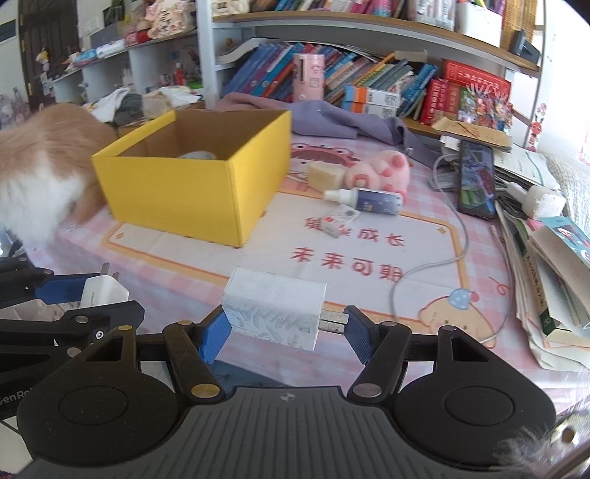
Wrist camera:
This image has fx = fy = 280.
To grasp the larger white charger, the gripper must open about 2in.
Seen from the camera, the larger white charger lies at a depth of 5in.
